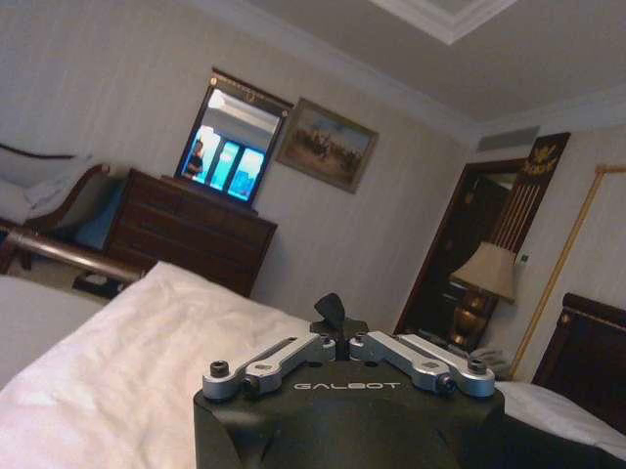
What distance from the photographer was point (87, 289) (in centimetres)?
252.2

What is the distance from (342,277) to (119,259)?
1950mm

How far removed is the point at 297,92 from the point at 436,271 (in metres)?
2.102

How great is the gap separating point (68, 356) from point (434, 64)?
10.256 feet

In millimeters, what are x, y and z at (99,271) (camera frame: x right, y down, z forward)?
(-833, 124, 1482)

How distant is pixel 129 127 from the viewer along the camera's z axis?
10.488 feet

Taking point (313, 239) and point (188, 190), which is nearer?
point (188, 190)

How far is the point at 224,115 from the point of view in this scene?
330.6 centimetres

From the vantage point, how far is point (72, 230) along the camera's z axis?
3.048 metres

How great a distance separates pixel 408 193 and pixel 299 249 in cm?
119.2

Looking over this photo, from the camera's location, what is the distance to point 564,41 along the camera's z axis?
88.15 inches

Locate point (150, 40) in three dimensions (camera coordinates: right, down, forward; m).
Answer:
(-1.348, -1.625, 3.135)

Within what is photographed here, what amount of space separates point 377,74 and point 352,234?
1.490m

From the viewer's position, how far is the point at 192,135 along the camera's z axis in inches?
128.57

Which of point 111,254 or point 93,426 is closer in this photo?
point 93,426

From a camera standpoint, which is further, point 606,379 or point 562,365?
point 562,365

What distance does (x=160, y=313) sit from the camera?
1.111 metres

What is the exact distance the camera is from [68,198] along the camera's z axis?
2.520m

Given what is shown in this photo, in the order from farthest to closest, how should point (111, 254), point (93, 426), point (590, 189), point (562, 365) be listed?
point (111, 254)
point (590, 189)
point (562, 365)
point (93, 426)

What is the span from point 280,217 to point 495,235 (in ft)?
5.937

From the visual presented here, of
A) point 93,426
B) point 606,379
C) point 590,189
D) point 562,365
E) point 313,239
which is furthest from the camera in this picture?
point 313,239

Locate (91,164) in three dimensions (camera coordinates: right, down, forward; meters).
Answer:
(-1.483, -0.495, 2.546)

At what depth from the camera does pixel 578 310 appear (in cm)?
205.8
